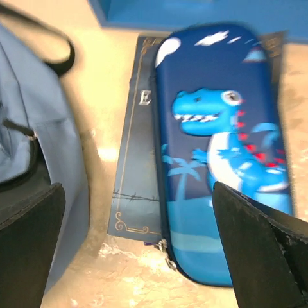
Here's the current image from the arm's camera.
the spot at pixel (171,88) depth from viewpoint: 21.3 cm
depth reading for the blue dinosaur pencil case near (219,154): 19.7 cm
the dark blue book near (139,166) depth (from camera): 24.6 cm
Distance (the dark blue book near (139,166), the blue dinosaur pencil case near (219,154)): 8.2 cm
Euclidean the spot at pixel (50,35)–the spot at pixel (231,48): 28.7 cm
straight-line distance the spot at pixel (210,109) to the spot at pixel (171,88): 3.7 cm
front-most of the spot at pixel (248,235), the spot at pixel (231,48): The spot at pixel (248,235)
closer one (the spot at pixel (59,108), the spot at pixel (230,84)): The spot at pixel (230,84)
